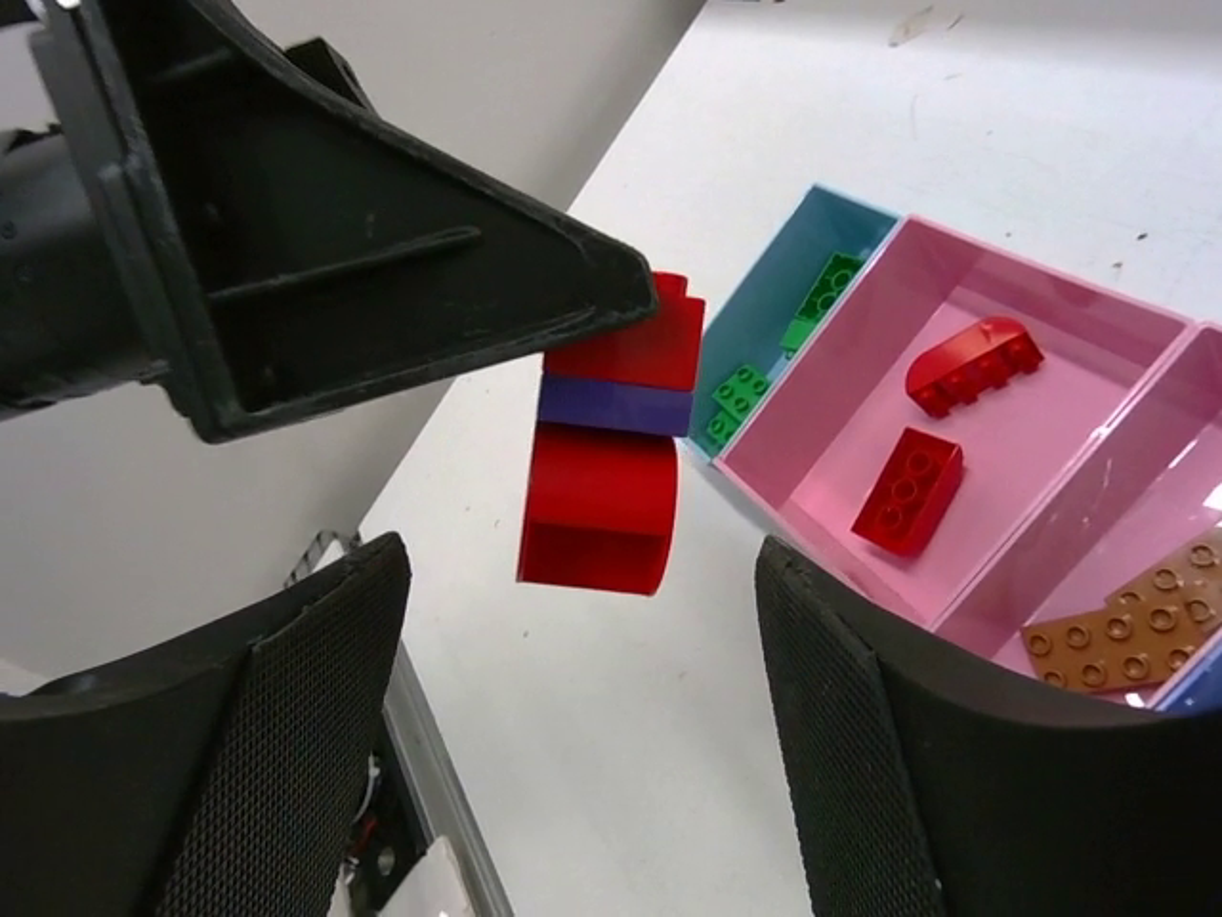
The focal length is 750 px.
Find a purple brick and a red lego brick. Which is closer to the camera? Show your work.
Purple brick: at (579, 402), depth ≈ 15.4 cm
Red lego brick: at (909, 497), depth ≈ 39.4 cm
Comparison: 15.4 < 39.4
Answer: purple brick
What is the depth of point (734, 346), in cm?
47.9
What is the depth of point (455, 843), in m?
0.56
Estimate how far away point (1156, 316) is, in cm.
29.8
